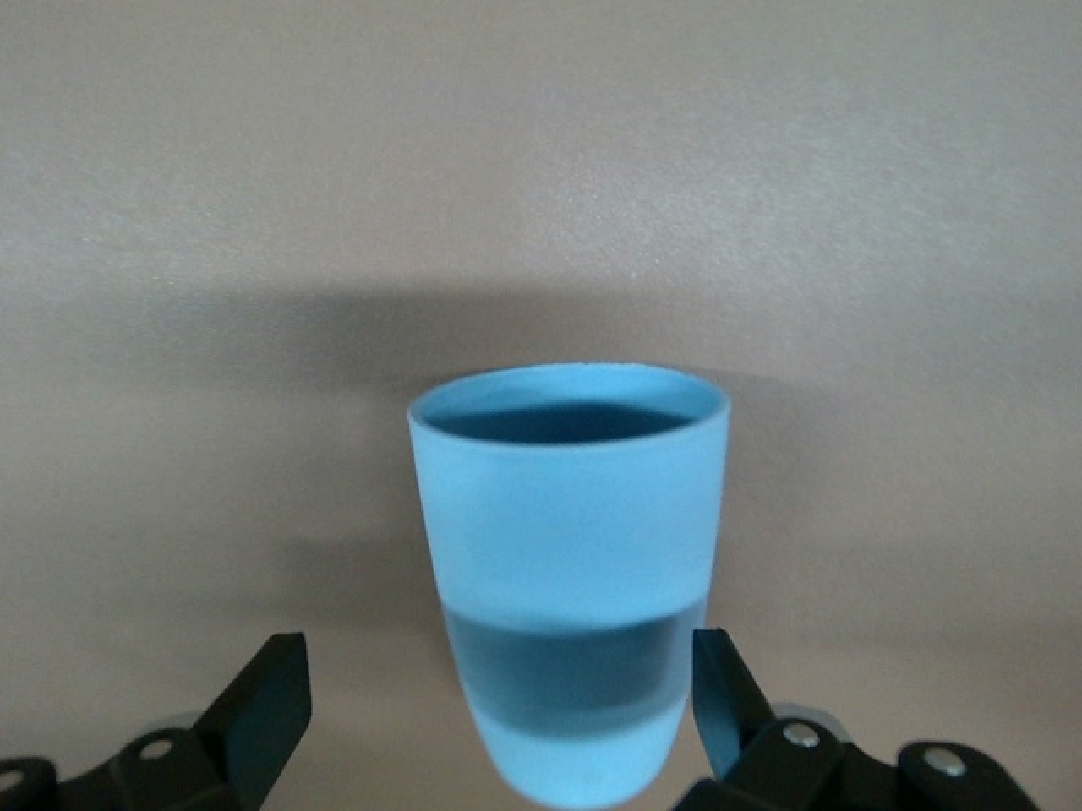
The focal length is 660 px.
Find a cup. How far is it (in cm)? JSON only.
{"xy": [568, 477], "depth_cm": 14.0}
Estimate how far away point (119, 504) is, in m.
0.21
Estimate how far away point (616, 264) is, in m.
0.18
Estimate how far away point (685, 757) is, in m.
0.21
